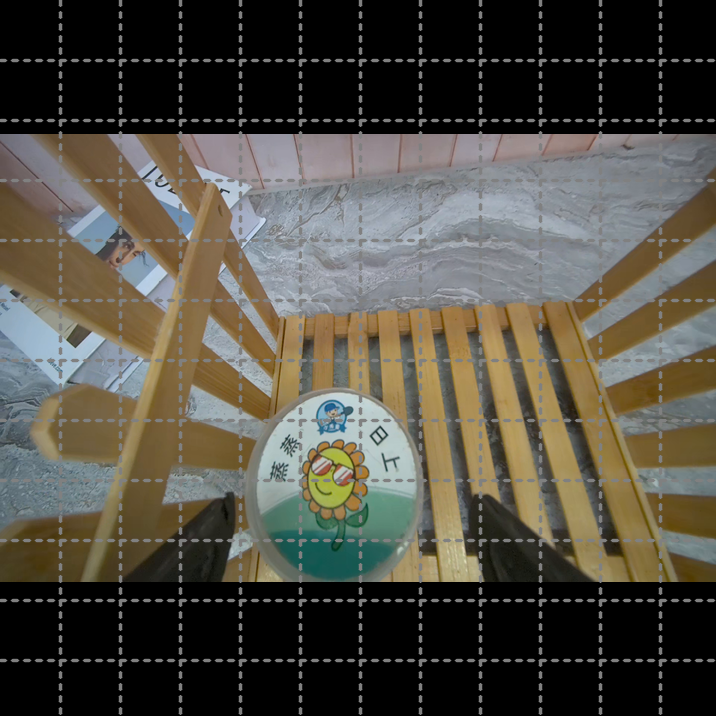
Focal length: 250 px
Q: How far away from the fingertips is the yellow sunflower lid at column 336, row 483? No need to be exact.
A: Around 2 cm, I'd say.
